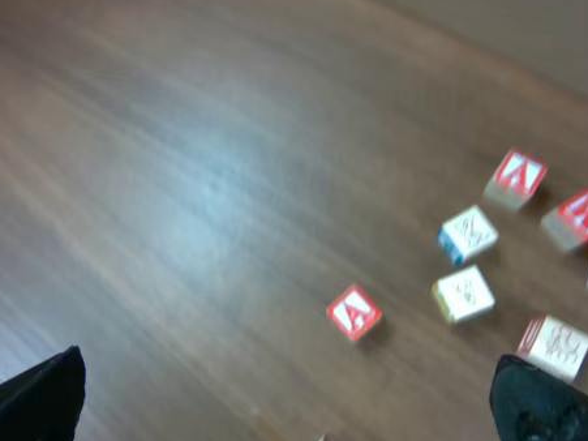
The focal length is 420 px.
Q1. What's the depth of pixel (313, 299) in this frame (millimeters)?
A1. Looks like 353 mm.

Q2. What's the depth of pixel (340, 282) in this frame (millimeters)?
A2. Looks like 354 mm.

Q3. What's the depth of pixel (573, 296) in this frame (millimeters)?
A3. Looks like 326 mm.

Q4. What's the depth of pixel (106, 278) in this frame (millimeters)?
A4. Looks like 385 mm.

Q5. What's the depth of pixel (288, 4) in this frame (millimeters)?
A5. Looks like 451 mm.

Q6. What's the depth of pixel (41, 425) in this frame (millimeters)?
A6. Looks like 79 mm.

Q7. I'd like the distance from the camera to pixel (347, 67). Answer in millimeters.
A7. 417 mm, roughly.

